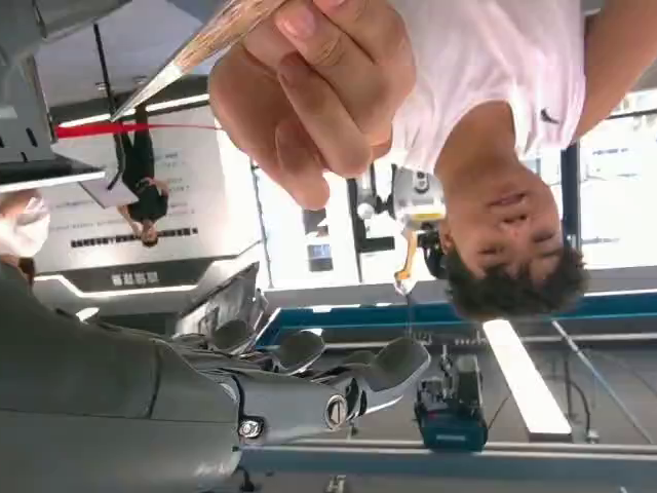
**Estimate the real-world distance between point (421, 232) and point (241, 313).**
2240 millimetres.

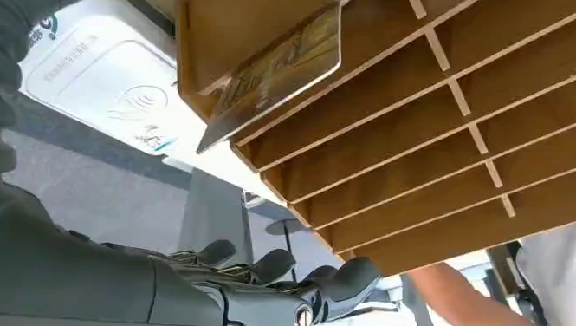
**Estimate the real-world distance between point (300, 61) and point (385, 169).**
109 millimetres.

